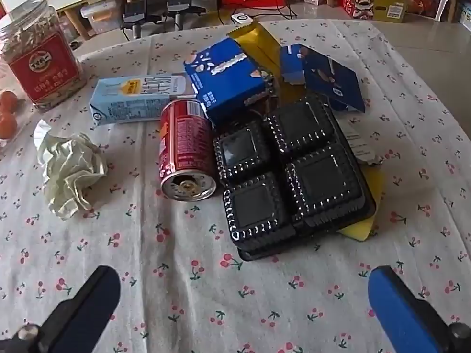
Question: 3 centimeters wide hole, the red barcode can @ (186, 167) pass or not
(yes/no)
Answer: No.

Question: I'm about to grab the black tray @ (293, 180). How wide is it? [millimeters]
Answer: Something like 101 millimeters.

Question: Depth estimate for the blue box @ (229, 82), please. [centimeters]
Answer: 24.2 centimeters, roughly.

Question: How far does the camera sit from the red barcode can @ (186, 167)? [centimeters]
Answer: Roughly 22.4 centimeters.

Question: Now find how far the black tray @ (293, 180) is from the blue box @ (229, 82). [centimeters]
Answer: 10.4 centimeters or so.

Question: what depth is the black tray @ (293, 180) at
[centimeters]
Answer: 20.1 centimeters from the camera.

